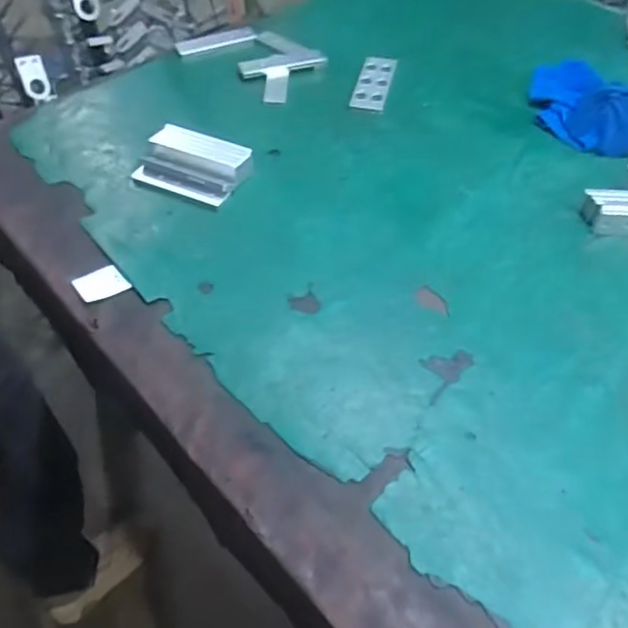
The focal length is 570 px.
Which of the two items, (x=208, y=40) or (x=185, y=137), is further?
(x=208, y=40)

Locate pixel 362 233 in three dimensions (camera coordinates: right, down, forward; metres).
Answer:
(0.068, -0.111, 0.797)

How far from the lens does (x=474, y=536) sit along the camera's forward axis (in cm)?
54.6

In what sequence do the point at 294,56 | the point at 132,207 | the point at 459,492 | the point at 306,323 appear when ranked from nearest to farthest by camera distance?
the point at 459,492
the point at 306,323
the point at 132,207
the point at 294,56

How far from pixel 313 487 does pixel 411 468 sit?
0.342 ft

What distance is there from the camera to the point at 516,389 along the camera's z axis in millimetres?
643

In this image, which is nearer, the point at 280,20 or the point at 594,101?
the point at 594,101

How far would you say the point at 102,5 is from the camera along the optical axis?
1.493 m

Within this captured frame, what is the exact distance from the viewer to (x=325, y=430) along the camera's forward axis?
0.616m

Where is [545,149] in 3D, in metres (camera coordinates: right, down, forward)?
(0.360, -0.255, 0.893)

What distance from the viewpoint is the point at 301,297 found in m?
0.738

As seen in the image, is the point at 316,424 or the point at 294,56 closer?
the point at 316,424

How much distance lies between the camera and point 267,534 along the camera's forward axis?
1.789 feet

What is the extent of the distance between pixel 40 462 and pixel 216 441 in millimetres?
431

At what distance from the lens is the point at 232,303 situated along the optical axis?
73.1 centimetres

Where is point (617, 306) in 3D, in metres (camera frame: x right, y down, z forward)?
(0.379, -0.009, 0.706)

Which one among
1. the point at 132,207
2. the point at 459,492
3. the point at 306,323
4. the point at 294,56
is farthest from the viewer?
the point at 294,56

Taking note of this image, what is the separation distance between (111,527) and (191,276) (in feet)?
2.588

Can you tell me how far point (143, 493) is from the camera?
1.246m

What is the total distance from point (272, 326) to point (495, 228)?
1.132 ft

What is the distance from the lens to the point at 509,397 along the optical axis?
0.639 m

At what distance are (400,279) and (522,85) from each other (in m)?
0.521

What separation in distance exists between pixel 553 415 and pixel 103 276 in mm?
582
